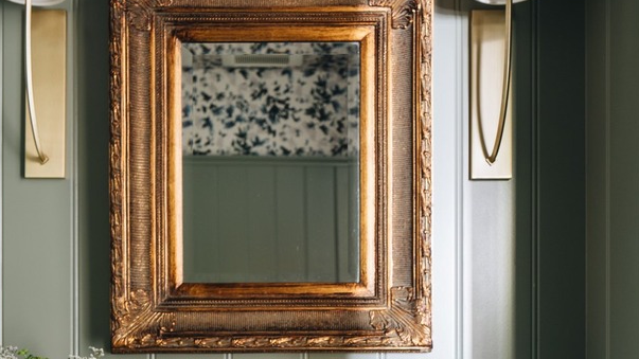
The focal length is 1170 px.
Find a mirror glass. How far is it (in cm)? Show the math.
Location: (270, 162)
Opposite edges: (270, 42), (270, 281)
Apparent size = 281 - 42 = 239 px
Physical size ~ 37.2 cm
Depth = focal length * physical size / apparent size = 1170 * 37.2 / 239 = 182.1 cm
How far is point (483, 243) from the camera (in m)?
1.86
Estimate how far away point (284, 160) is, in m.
1.82
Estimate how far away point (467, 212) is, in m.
1.86
